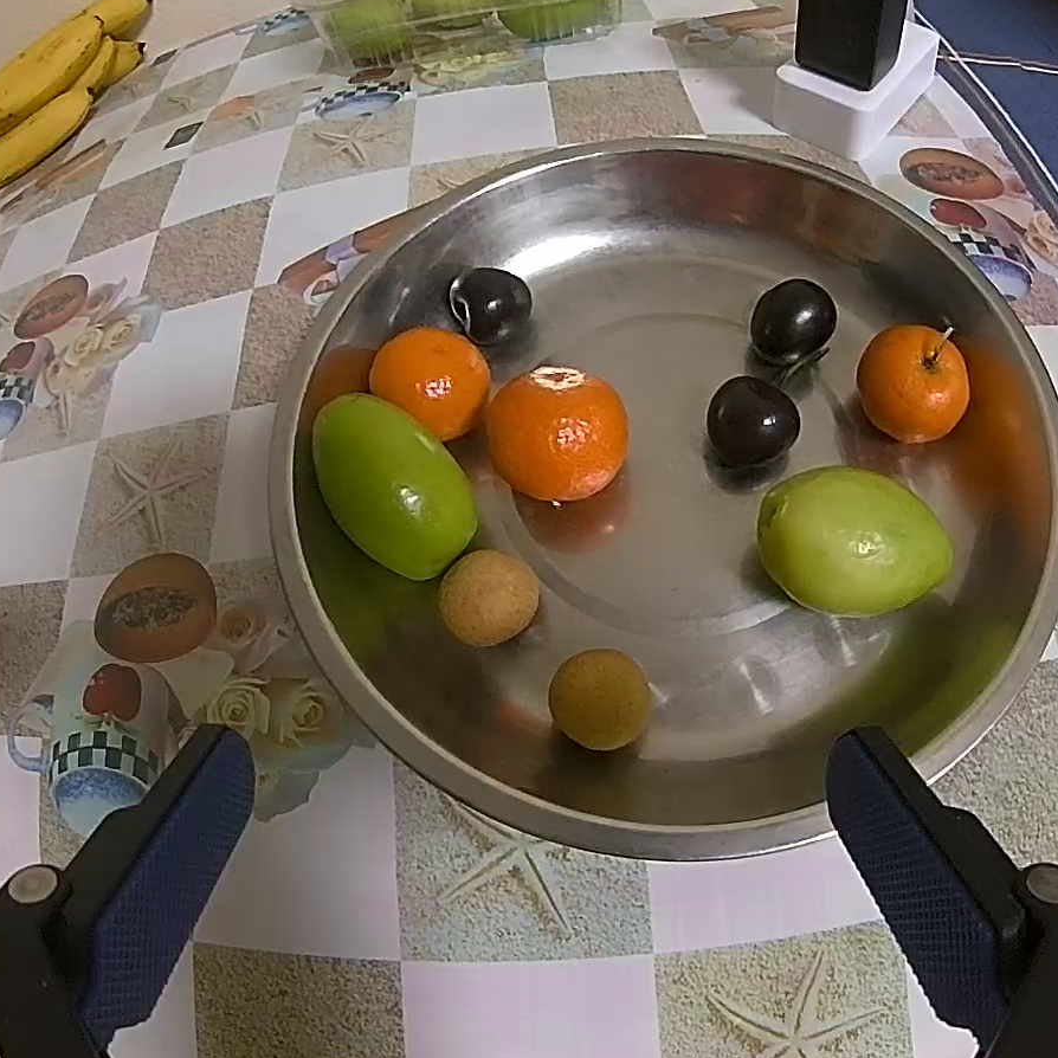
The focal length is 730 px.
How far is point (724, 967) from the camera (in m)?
0.156
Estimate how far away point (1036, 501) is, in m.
0.170
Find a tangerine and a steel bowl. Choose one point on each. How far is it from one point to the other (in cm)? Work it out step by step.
Tangerine: at (554, 424), depth ≈ 19.2 cm
Steel bowl: at (646, 247), depth ≈ 25.2 cm
Gap across the image ≈ 8.4 cm
Depth gap = 25.2 - 19.2 = 6.0 cm
Straight-line distance = √(gap across the image² + depth gap²) = √(8.4² + 6.0²) = 10.3 cm
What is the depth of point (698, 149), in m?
0.233
